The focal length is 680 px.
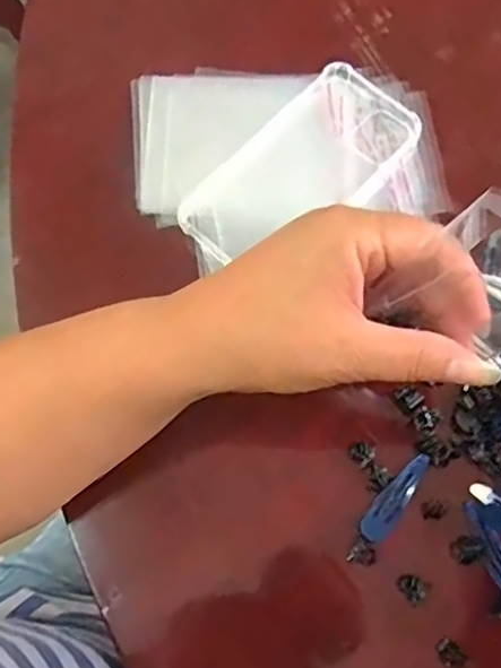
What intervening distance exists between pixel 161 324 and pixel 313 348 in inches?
2.41

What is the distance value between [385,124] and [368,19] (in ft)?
0.251

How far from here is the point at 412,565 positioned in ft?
1.020

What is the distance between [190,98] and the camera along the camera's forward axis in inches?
15.09

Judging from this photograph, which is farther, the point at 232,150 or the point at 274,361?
the point at 232,150

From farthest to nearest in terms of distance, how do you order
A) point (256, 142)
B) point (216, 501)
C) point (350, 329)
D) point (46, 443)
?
point (256, 142), point (216, 501), point (46, 443), point (350, 329)

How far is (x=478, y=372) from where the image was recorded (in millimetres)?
261

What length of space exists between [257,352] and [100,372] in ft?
0.212

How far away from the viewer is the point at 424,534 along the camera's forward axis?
0.314 meters

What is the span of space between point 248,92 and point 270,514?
0.746 ft

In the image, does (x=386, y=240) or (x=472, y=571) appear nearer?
(x=386, y=240)

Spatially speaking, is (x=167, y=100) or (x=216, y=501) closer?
(x=216, y=501)

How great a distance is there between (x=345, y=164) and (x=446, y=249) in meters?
0.126

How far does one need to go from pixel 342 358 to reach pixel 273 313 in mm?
32

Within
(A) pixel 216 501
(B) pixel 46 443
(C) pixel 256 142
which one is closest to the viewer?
(B) pixel 46 443

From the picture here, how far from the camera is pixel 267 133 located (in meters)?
0.373

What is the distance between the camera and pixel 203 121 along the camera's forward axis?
0.378 m

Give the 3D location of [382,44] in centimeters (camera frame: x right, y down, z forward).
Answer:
(7.9, -17.1, 40.7)

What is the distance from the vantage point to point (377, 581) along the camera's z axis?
31.1cm

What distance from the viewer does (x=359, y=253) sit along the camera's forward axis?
0.260 meters

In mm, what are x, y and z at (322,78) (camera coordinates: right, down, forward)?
(41, -143, 386)

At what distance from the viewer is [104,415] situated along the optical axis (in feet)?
0.929

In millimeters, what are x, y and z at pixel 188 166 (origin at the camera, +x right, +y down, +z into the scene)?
(-33, -89, 369)
